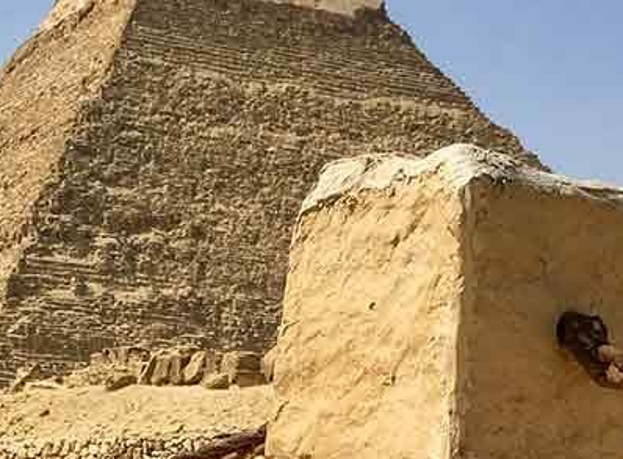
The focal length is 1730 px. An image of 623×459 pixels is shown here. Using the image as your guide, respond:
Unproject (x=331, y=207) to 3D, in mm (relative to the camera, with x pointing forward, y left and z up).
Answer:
(2612, -29, 33)

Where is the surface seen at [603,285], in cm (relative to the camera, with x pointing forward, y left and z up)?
(244, -41, -8)

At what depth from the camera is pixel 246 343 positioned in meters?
66.1

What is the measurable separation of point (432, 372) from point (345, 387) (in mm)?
224

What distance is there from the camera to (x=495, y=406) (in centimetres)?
228

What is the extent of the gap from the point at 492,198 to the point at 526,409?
285 millimetres

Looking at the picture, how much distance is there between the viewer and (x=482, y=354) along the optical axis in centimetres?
227

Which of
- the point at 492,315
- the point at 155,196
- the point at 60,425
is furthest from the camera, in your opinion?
the point at 155,196

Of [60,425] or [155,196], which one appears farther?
[155,196]

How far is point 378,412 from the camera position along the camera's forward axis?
241 centimetres

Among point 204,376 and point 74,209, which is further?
point 74,209

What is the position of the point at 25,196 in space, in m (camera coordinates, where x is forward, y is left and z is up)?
(73.34, 12.12, 1.40)

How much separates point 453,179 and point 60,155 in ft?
239

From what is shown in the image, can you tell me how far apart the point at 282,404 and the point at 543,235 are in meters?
0.51

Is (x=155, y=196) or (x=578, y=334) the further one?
(x=155, y=196)

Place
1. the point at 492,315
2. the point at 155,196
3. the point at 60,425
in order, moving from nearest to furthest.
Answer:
the point at 492,315, the point at 60,425, the point at 155,196

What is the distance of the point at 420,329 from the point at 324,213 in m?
0.34

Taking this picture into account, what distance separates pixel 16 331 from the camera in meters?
62.7

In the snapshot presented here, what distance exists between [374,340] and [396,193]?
0.69ft

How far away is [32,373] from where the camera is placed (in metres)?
55.0

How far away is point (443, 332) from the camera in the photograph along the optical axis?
7.52ft

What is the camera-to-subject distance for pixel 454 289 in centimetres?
229

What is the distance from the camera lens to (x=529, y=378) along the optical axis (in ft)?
7.61
